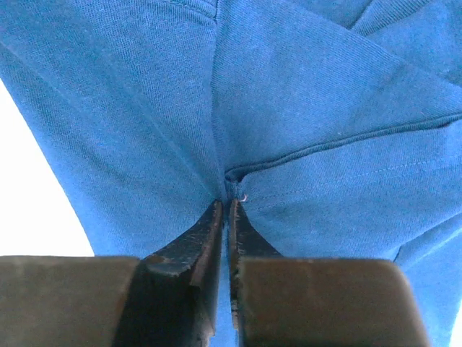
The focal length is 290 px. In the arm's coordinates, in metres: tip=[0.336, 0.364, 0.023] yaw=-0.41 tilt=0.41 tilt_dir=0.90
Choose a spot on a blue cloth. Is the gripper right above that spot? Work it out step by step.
Blue cloth: pixel (315, 108)
Where the gripper would land: (226, 207)
Gap right in the image ≈ 0.040 m
Gap up in the image ≈ 0.052 m
Image right, in the arm's axes = (cos(yaw), sin(yaw)) = (cos(-0.41), sin(-0.41)) = (0.917, -0.399)
Image up, in the arm's axes = (-sin(yaw), cos(yaw)) = (0.399, 0.917)
Move = gap right × image right + gap up × image up = 0.040 × (0.917, -0.399) + 0.052 × (0.399, 0.917) = (0.057, 0.032) m
New position = tip + move = (0.336, 0.364) + (0.057, 0.032) = (0.393, 0.396) m
Distance to move = √(0.057² + 0.032²) = 0.065 m
Lined up (within 0.02 m)? 0.065 ≥ 0.02, so no
